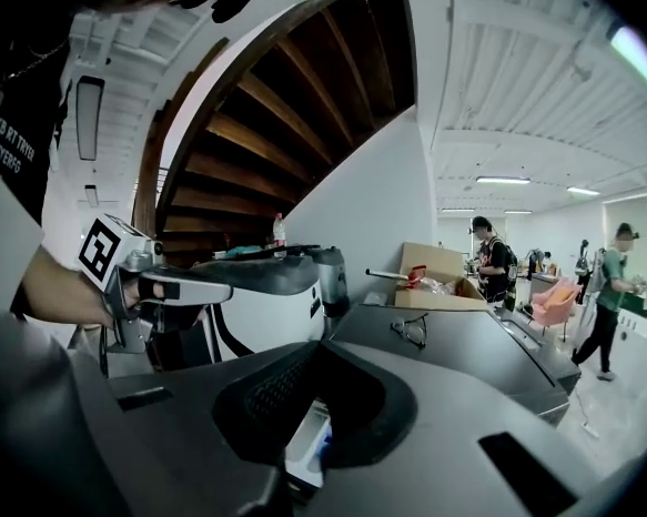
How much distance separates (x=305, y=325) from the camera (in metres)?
0.641

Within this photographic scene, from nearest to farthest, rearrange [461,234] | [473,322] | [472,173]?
[473,322], [472,173], [461,234]

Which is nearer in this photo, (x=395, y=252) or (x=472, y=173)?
(x=395, y=252)

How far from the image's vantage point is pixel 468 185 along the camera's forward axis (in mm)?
2721

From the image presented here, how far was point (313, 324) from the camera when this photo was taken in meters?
0.703

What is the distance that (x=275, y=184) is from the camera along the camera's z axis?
1.464 metres

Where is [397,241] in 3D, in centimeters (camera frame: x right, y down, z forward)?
(72.1, -16.6, 153.9)

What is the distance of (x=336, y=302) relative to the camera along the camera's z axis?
1.260 meters

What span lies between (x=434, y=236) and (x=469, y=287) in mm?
629

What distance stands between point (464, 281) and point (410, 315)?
3.339 feet

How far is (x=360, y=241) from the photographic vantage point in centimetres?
165.9

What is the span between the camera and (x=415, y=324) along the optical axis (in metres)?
0.521

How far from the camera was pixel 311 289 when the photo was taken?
0.715 meters

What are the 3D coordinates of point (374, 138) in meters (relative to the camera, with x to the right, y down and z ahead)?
(0.510, -1.207, 1.424)

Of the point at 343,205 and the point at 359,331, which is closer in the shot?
the point at 359,331

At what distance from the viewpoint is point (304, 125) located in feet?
3.484

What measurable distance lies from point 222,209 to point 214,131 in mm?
654

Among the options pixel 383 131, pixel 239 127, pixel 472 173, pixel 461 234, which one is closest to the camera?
pixel 239 127

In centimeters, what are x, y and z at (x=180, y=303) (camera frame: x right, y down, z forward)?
(-15.3, 4.8, 14.4)

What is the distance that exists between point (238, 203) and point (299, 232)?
0.727m

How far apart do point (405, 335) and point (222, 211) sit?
1495 mm

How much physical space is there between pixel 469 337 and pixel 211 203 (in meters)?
1.651
